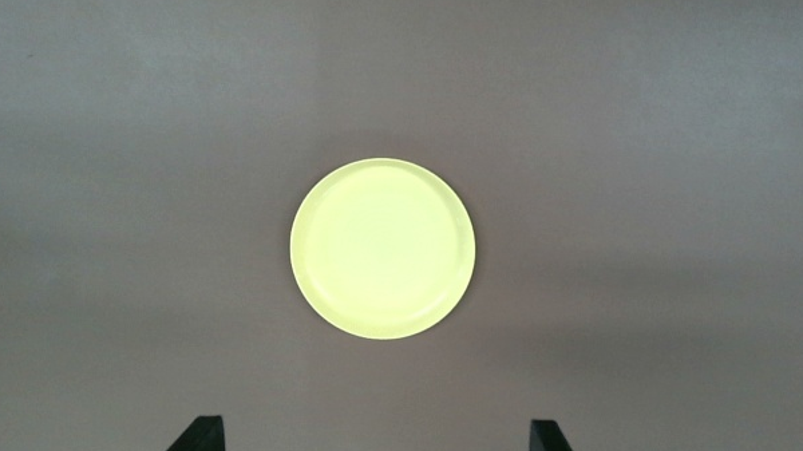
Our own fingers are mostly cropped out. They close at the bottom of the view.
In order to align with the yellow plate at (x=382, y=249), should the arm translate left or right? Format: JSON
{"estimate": "left"}

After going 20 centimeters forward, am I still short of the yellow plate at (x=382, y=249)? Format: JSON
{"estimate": true}

